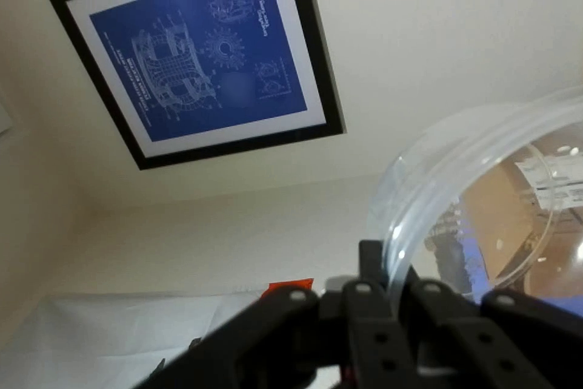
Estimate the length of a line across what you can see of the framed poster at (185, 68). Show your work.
Real size ~ 75.3 cm
Edge pixels: (95, 85), (323, 44)
Size in pixels = sqrt((323 - 95)**2 + (85 - 44)**2) = 232 px
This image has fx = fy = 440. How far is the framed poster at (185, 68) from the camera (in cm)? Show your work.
Distance from the camera = focal length * real size / size in pixels = 440 * 75.3 / 232 = 142.8 cm
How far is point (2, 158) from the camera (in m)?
1.394
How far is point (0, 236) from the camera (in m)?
1.346
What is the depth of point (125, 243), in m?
1.495
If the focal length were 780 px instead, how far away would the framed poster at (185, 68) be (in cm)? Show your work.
Distance from the camera = focal length * real size / size in pixels = 780 * 75.3 / 232 = 253.2 cm
